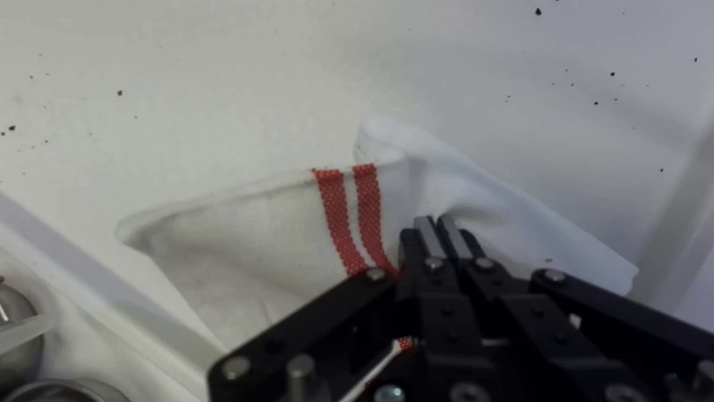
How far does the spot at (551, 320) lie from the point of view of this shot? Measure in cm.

approx. 9.6 centimetres

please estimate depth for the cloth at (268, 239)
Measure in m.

approx. 0.175 metres

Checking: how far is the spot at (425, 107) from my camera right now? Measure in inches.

approx. 10.0 inches

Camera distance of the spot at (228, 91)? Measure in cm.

approx. 27.0 centimetres

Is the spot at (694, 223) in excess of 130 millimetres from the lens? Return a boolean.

true

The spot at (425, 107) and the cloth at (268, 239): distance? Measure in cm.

approx. 13.4 centimetres

